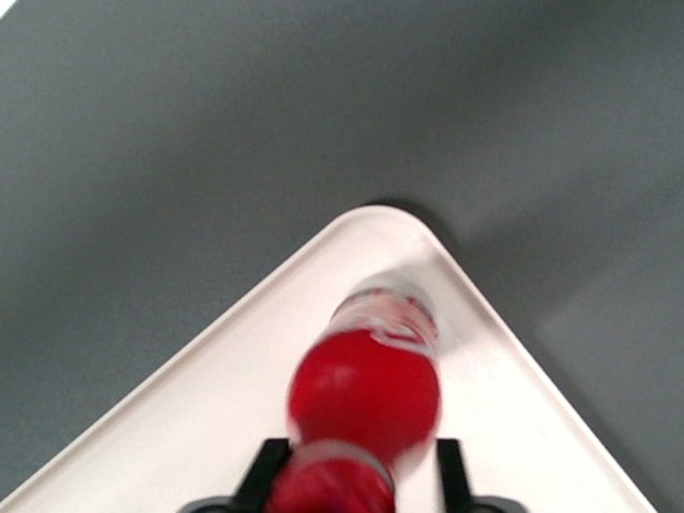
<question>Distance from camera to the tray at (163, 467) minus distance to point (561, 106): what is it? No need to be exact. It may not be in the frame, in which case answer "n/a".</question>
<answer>0.05 m</answer>
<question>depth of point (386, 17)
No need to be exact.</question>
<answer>0.29 m</answer>
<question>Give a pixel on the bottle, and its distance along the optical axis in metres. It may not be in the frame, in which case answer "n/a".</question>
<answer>(362, 398), 0.16 m</answer>
